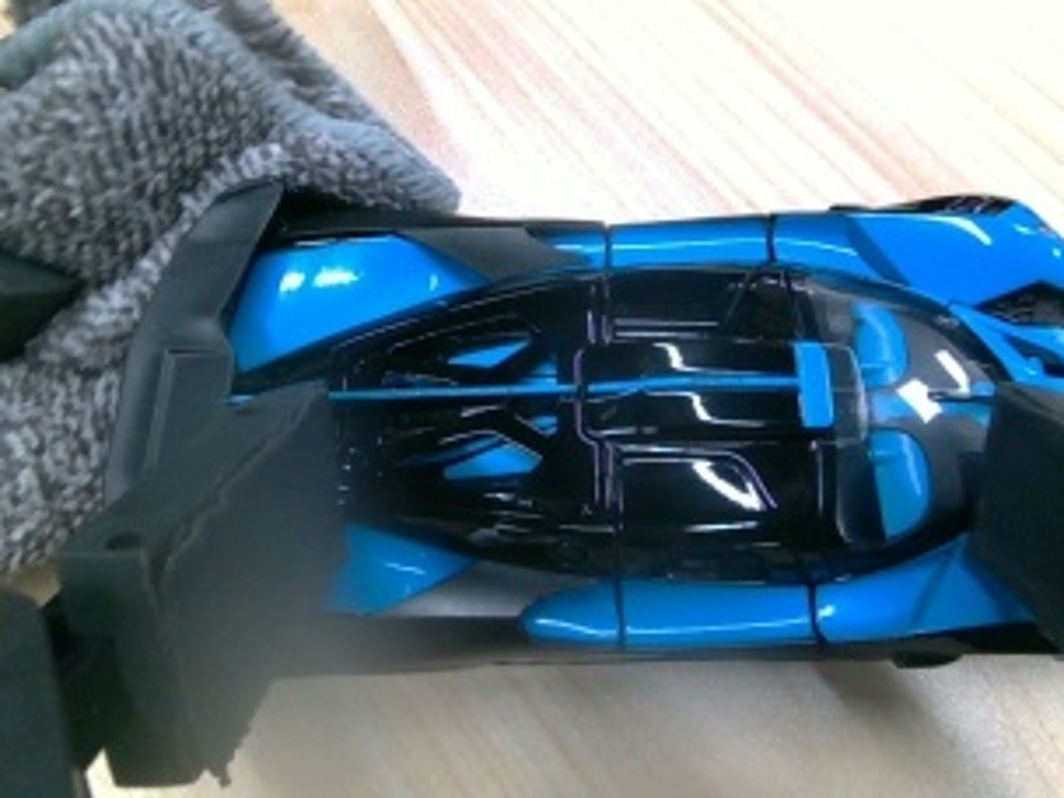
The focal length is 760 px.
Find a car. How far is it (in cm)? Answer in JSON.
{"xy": [663, 407], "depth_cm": 9.4}
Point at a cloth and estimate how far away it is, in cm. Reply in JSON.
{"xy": [173, 99], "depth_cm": 10.3}
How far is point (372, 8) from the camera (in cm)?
16.7
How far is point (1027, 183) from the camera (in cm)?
14.5
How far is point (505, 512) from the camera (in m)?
0.095
